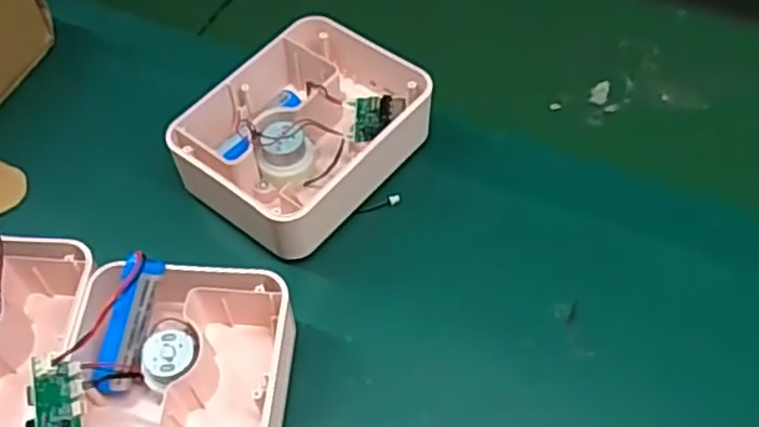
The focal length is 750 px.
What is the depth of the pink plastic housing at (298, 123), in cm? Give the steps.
Edge pixels: (219, 215), (385, 49)
Actual size ~ 13.6 cm
Size in pixels = sqrt((385 - 219)**2 + (215 - 49)**2) = 235 px
Distance = focal length * actual size / size in pixels = 750 * 13.6 / 235 = 43.4 cm
